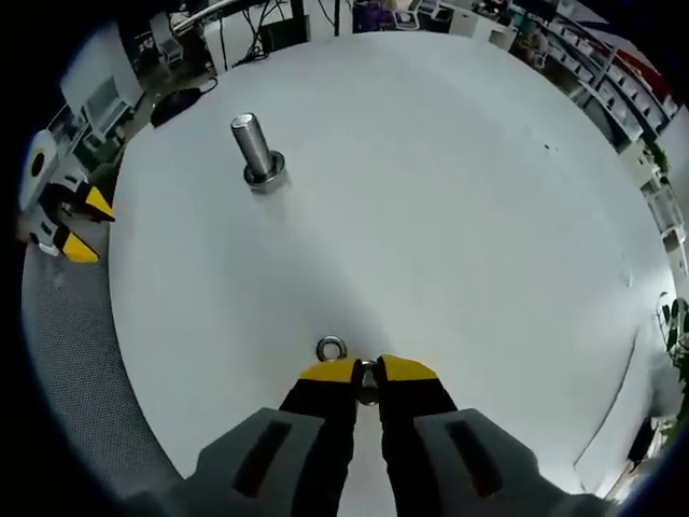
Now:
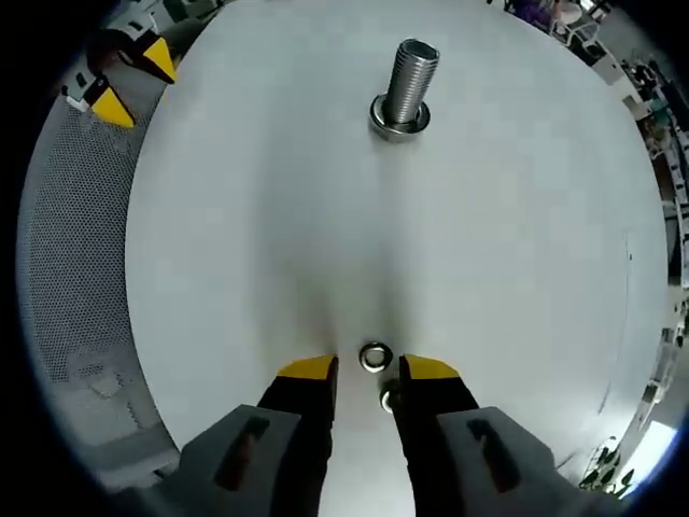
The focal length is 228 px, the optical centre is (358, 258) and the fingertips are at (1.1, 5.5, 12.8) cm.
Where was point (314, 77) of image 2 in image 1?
[205, 171]
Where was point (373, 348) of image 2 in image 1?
[326, 344]
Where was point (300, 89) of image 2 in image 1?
[199, 184]
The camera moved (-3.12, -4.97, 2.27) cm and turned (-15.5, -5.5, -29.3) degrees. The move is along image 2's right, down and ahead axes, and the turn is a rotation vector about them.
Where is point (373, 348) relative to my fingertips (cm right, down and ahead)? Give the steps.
Match in image 1: (326, 344)
Lens distortion: small
Without the rotation = (326, 344) rotated by (15.5, 5.5, 29.3) degrees = (328, 261)
Shift in y = 261 - 348 = -87 px
Pixels from centre = 261 - 258 = 3 px
Depth = (focal length × move down - pixels from centre × move ahead) / shift = (228 × (-4.97) - 3 × 2.27) / (-87) = (-1133.16 - 6.81) / (-87) = -1139.97 / (-87) = 13.1 cm
Right of the camera ≈ 0.9 cm
Down from the camera ≈ 5.5 cm
From the fingertips = (right, down, depth) - fingertips = (0.9, 5.5, 13.1) - (1.1, 5.5, 12.8) = (-0.2, 0.0, 0.3) cm
Between the fingers? yes
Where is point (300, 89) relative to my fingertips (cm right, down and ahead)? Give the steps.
Match in image 1: (199, 184)
Lens distortion: too large to triangulate
Depth by eye ≈ 13.3 cm
Right of the camera ≈ -4.3 cm
Down from the camera ≈ -12.7 cm
From the fingertips = (right, down, depth) - fingertips = (-4.3, -12.7, 13.3) - (1.1, 5.5, 12.8) = (-5.4, -18.2, 0.5) cm
Between the fingers? no
